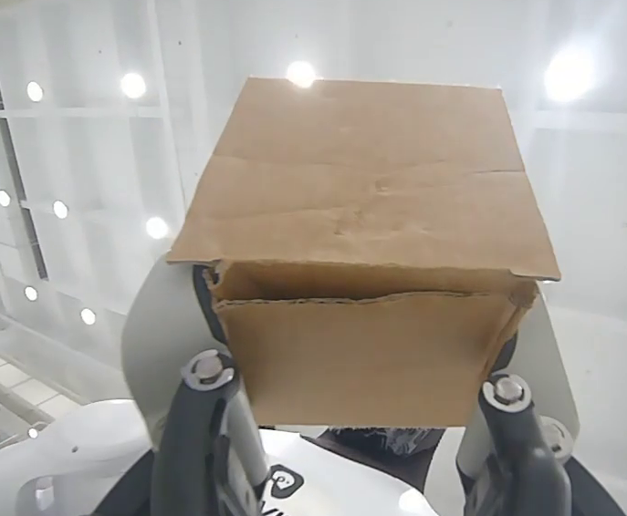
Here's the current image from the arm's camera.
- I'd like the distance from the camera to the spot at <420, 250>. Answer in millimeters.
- About 89 mm
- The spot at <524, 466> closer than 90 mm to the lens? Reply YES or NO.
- YES
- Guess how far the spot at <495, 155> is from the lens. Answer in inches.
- About 4.2 in
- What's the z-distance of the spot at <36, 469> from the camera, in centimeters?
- About 42.4 cm
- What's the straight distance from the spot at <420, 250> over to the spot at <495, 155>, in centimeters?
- About 3.7 cm
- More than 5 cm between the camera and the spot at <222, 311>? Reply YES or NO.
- YES
